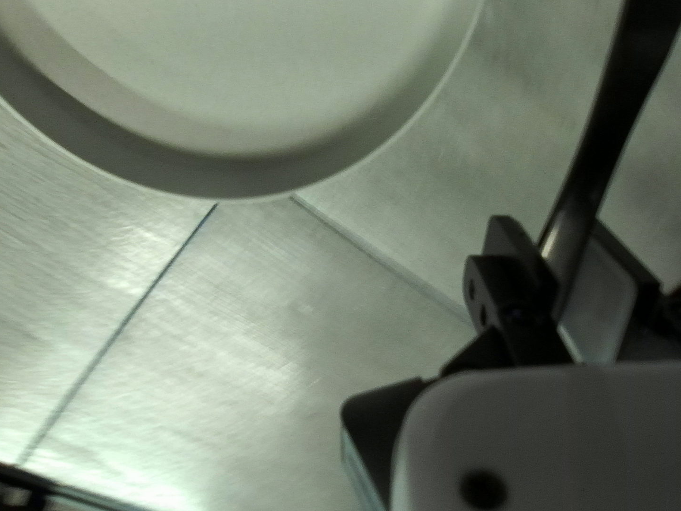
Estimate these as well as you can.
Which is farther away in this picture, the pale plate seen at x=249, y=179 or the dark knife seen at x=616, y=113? The pale plate
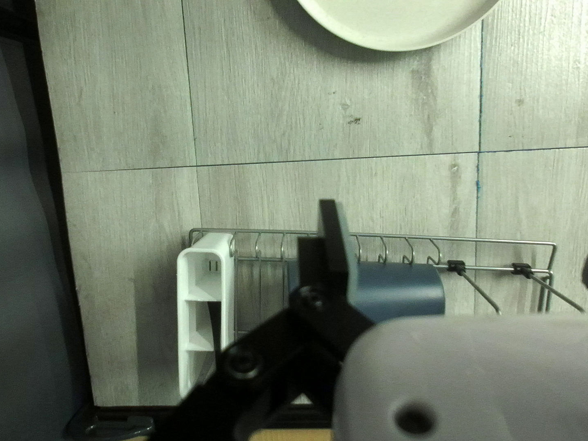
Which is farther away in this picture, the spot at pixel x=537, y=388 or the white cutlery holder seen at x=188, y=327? The white cutlery holder seen at x=188, y=327
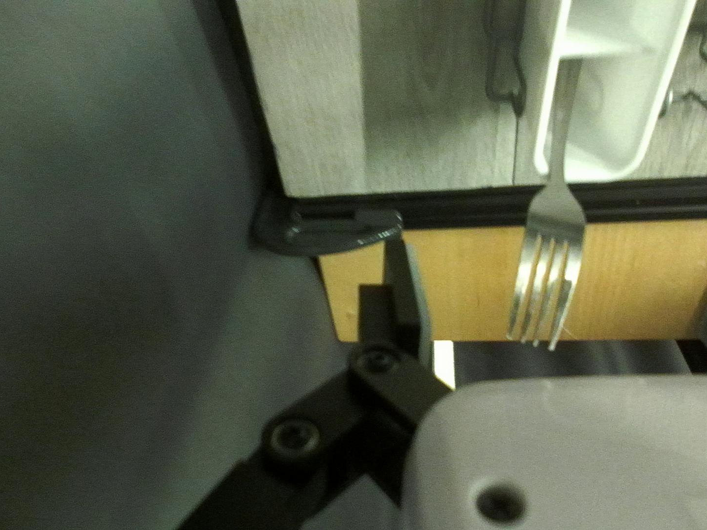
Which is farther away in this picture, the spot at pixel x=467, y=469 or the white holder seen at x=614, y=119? The white holder seen at x=614, y=119
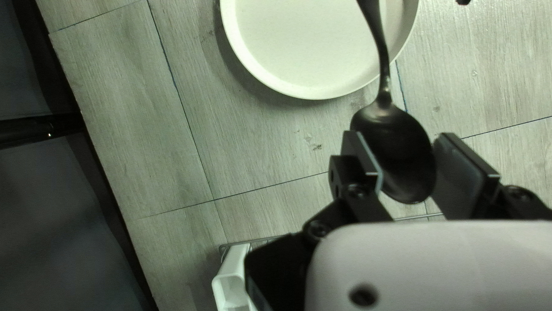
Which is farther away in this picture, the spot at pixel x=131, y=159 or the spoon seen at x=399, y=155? The spot at pixel x=131, y=159
